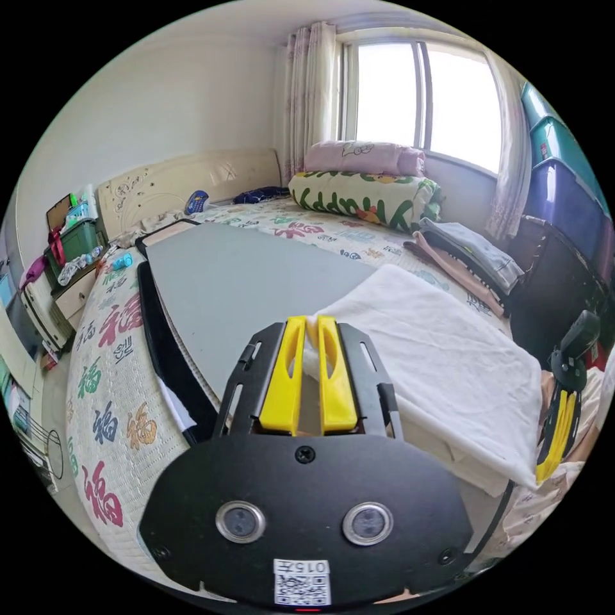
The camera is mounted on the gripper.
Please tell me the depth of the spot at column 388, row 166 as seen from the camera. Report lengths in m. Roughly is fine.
Somewhere near 1.28 m.

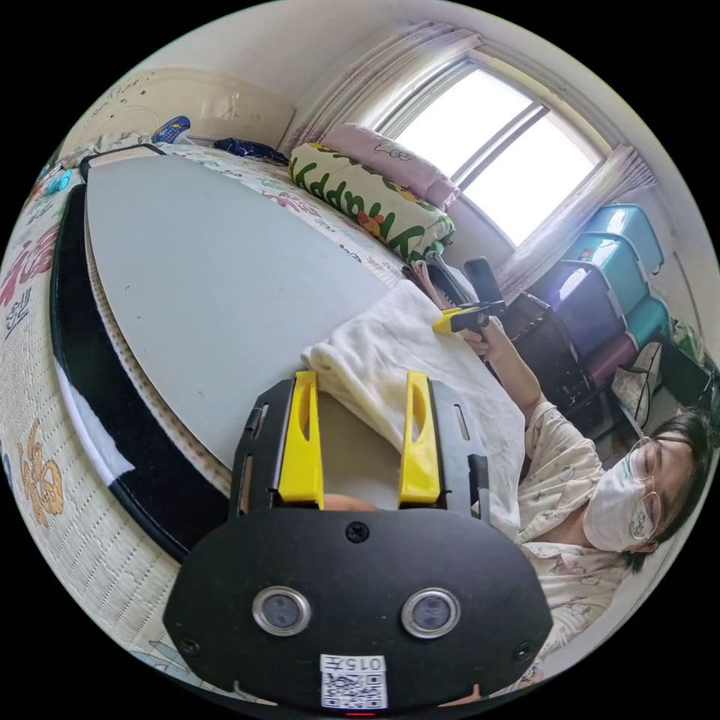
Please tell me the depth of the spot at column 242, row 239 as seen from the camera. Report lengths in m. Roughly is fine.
Somewhere near 0.44 m.

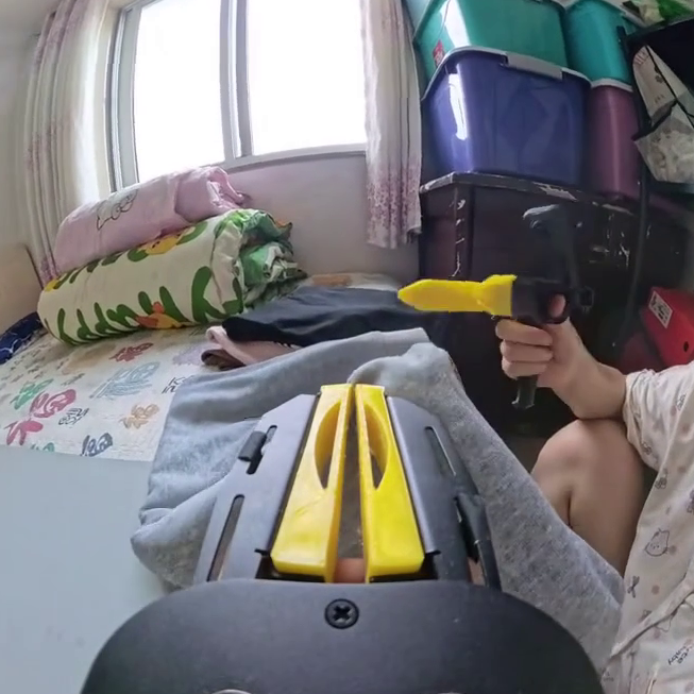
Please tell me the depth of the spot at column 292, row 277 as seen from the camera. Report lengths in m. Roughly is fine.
Somewhere near 2.05 m.

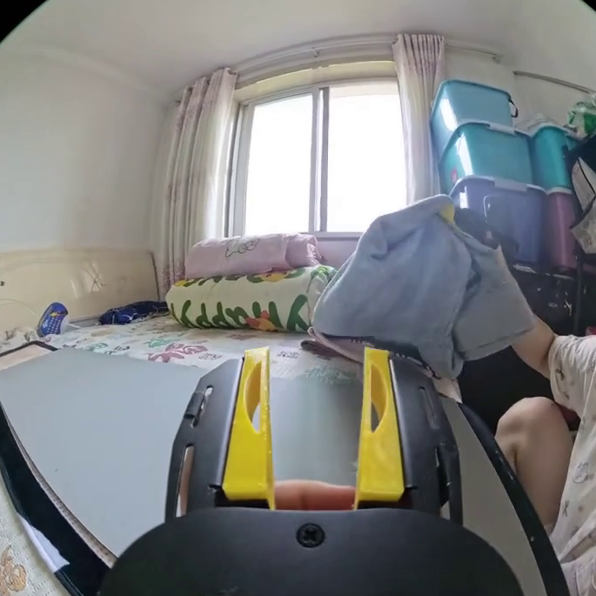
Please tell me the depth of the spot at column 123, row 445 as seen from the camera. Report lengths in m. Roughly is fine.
Somewhere near 0.44 m.

